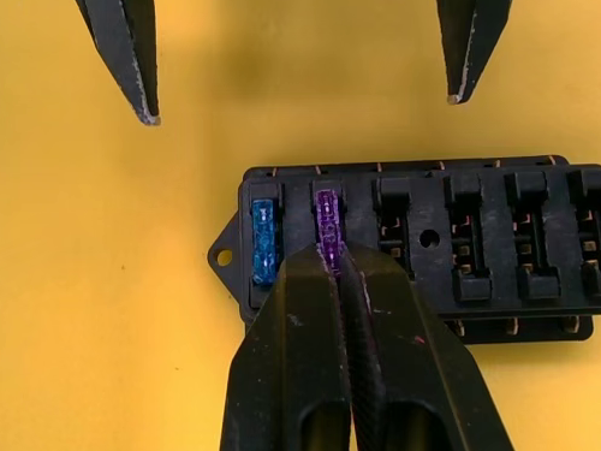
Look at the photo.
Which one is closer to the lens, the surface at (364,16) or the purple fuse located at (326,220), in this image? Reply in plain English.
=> Should be the purple fuse located at (326,220).
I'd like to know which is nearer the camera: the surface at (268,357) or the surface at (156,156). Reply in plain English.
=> The surface at (268,357) is the nearer one.
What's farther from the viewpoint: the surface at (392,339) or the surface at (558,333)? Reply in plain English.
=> The surface at (558,333) sits farther back.
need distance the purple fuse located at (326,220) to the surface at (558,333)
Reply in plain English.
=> Roughly 6.9 centimeters.
